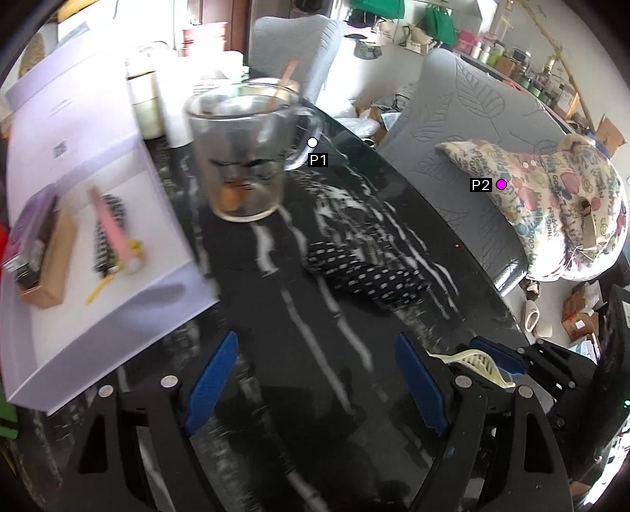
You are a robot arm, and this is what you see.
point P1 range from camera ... 214mm
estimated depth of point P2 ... 244mm
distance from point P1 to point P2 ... 260mm
